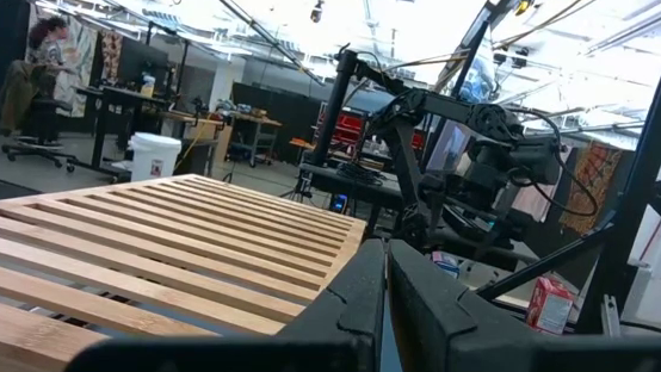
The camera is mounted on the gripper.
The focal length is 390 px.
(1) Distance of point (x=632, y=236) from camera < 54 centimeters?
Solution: No
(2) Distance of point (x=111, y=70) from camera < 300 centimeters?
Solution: No
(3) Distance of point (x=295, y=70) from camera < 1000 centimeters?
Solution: Yes
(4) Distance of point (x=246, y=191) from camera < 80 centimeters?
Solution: Yes
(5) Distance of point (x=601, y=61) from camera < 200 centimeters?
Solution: No
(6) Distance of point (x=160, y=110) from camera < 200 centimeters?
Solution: No
